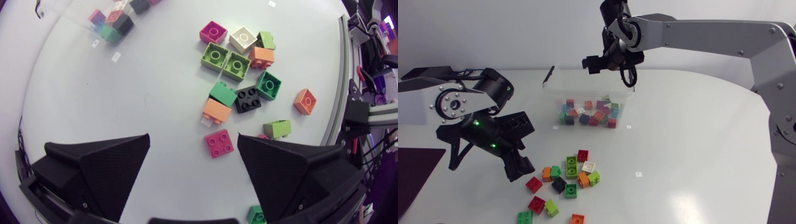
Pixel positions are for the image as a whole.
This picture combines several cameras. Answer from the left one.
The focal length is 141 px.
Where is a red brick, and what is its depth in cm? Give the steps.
Pixel: (219, 144)
Opposite edges: (208, 148), (230, 139)
Size in pixels = √((230 - 208)² + (148 - 139)²) = 24 px
Real size ≈ 3.1 cm
Distance = focal length · real size / size in pixels = 141 · 3.1 / 24 = 18.2 cm
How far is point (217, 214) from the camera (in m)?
0.180
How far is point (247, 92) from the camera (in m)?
0.184
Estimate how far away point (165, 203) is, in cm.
18.9
